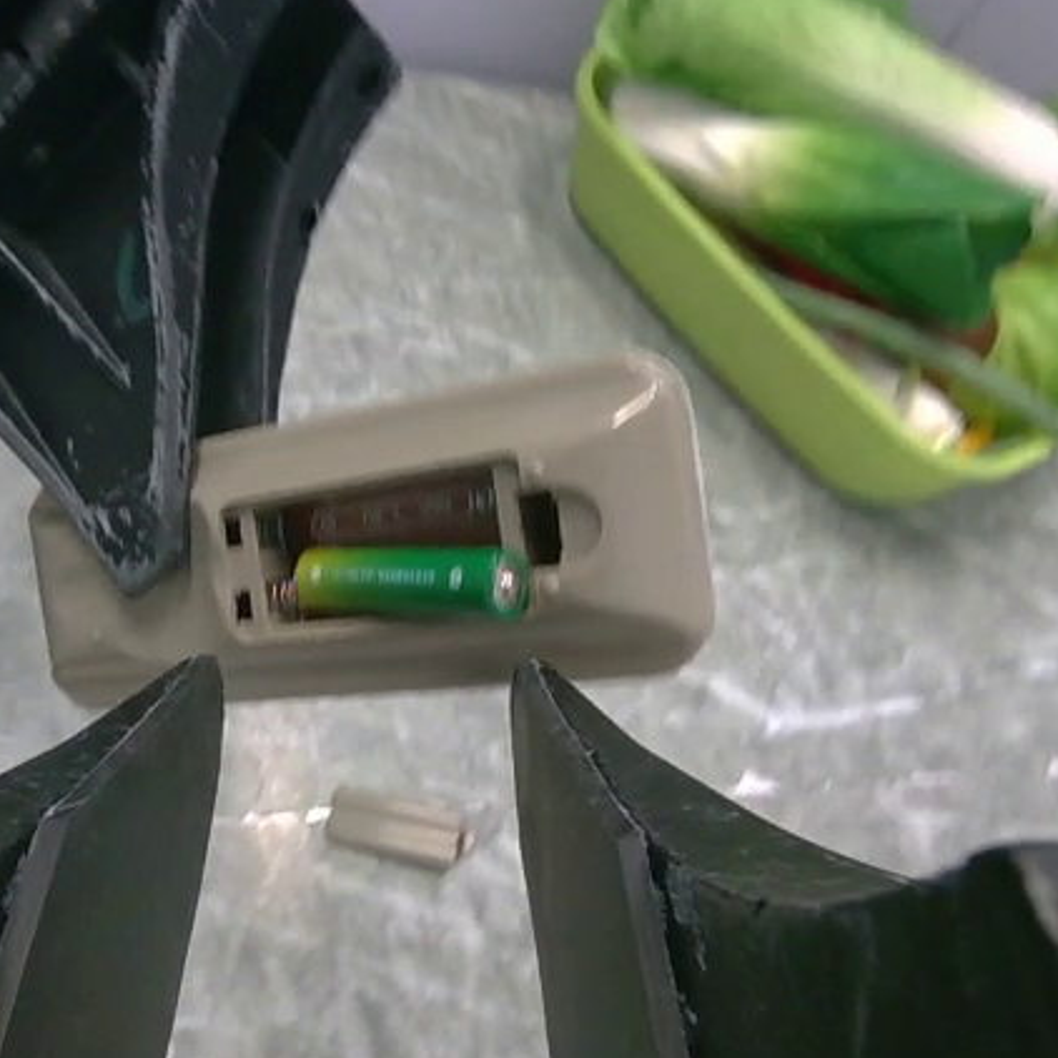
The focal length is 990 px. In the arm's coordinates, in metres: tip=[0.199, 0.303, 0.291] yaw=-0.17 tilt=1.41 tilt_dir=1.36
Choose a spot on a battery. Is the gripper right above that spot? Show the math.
Battery: at (465, 582)
Spot straight below the gripper: (206, 961)
Error right in the image ≈ 0.011 m
Error up in the image ≈ 0.012 m
Image right, in the arm's axes = (cos(yaw), sin(yaw)) = (cos(-0.17), sin(-0.17)) = (0.986, -0.169)
Image up, in the arm's axes = (-sin(yaw), cos(yaw)) = (0.169, 0.986)
Move = error right × image right + error up × image up = 0.011 × (0.986, -0.169) + 0.012 × (0.169, 0.986) = (0.013, 0.010) m
Goal = tip + move = (0.199, 0.303) + (0.013, 0.010) = (0.212, 0.313) m
Distance to move = √(0.013² + 0.010²) = 0.016 m
Lined up (within 0.02 m)? 0.016 < 0.02, so yes
